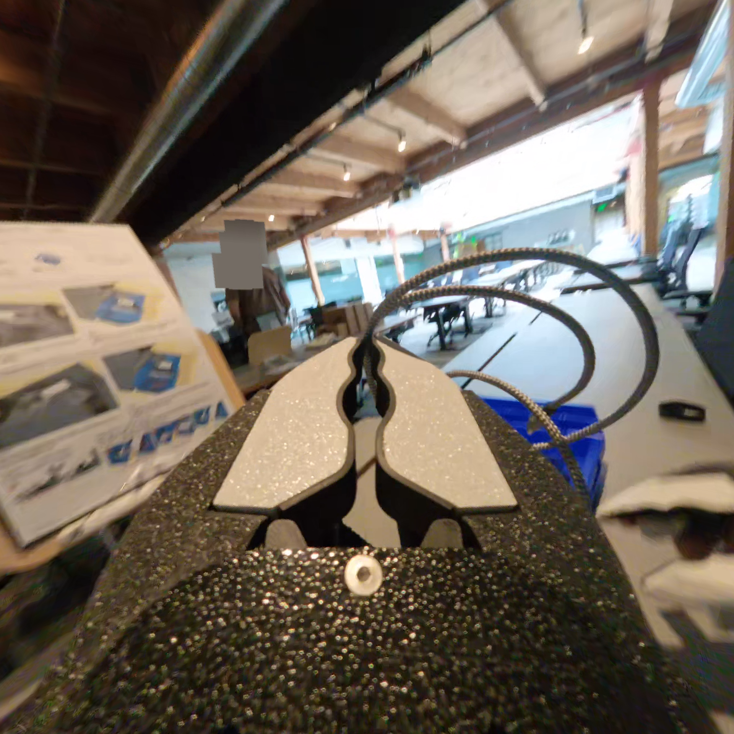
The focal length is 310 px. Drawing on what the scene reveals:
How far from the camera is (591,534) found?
0.060m

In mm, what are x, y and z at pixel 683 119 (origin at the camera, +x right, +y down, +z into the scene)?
(4558, -3561, 4437)

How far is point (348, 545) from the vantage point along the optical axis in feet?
1.516

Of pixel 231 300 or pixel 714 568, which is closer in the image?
pixel 714 568

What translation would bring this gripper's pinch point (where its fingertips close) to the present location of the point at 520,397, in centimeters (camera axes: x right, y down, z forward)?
(9.8, 2.9, 5.3)

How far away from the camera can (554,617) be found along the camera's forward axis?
1.81 inches

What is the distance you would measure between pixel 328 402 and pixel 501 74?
584.2cm

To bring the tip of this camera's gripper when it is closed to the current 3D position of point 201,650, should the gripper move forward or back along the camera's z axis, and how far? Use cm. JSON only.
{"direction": "back", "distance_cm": 10.2}

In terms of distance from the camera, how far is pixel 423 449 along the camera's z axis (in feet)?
0.255

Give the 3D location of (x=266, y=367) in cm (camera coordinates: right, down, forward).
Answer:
(-69.1, 0.7, 211.2)

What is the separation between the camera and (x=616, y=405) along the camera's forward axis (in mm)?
725

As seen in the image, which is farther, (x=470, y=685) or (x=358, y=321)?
(x=358, y=321)

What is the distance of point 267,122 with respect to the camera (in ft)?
7.925

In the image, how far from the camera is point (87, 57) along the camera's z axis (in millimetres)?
2503

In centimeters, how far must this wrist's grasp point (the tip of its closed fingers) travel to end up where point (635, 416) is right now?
79.2

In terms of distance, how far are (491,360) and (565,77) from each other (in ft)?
19.158

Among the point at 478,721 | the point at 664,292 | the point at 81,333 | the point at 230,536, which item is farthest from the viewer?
the point at 664,292

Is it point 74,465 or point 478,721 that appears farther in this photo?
point 74,465

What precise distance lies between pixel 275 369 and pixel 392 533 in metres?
1.744

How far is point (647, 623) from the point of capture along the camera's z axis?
29.5 cm

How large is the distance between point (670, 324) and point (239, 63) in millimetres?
3190

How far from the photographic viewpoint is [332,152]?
467.1cm

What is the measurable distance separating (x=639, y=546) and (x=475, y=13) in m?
4.315

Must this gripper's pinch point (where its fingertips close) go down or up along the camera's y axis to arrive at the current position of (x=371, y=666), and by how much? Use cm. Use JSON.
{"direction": "down", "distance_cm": 4.9}

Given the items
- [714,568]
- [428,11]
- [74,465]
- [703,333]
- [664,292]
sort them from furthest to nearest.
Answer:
[664,292] > [428,11] > [703,333] > [74,465] > [714,568]

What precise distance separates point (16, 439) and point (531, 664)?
545 millimetres

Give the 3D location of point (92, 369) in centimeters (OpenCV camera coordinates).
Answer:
(-38.2, 0.4, 42.9)
